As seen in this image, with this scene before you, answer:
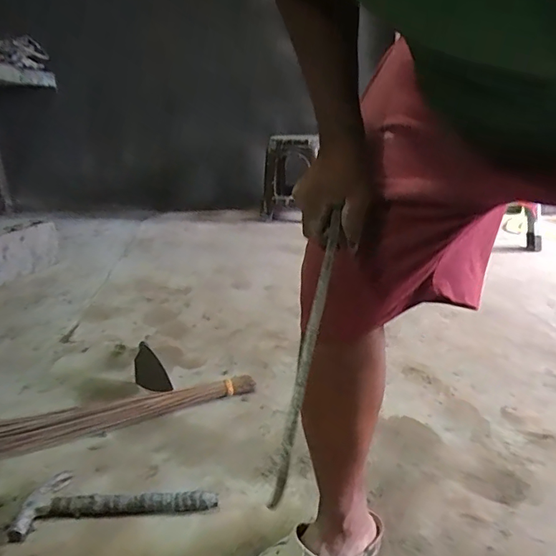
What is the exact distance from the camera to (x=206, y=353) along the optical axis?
1.384 meters

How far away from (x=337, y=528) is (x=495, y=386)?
28.78 inches

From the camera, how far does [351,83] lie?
50.2 cm

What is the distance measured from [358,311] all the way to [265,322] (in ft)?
3.484

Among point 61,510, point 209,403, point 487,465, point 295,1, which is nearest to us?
point 295,1

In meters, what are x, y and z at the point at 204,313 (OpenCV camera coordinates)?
(-0.275, 0.131, 1.696)

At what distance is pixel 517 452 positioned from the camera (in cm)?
95.3

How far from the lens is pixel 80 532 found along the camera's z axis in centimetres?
77.5

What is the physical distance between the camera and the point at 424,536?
2.489 ft

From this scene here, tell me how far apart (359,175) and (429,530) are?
62.3 cm

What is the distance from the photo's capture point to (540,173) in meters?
0.457

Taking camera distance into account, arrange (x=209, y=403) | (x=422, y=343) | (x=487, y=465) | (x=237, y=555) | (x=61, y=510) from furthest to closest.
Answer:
1. (x=422, y=343)
2. (x=209, y=403)
3. (x=487, y=465)
4. (x=61, y=510)
5. (x=237, y=555)

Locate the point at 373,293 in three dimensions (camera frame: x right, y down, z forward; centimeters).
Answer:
(11.4, 1.9, 54.8)

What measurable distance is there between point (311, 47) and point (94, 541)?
0.812 meters

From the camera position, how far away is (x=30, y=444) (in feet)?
3.238

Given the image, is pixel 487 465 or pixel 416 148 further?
pixel 487 465

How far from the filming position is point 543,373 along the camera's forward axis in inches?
48.27

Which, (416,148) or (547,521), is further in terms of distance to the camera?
(547,521)

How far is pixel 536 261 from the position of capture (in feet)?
7.537

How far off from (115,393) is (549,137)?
1.074m

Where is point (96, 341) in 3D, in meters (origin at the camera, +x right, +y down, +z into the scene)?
(-0.582, 0.203, 1.465)

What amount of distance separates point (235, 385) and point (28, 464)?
0.468 metres
